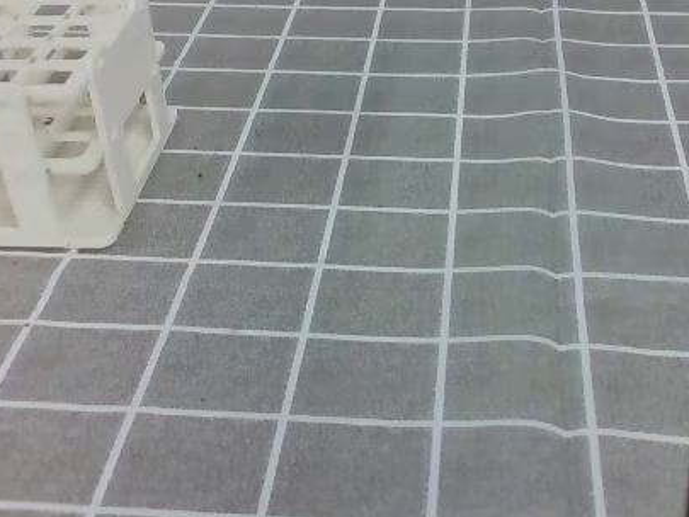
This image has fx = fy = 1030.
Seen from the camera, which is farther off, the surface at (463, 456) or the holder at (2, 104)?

The farther one is the holder at (2, 104).

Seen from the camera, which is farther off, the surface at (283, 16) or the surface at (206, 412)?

The farther one is the surface at (283, 16).

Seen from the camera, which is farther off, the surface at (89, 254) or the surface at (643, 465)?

The farther one is the surface at (89, 254).

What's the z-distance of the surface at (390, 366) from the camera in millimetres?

I'd say 334 mm.

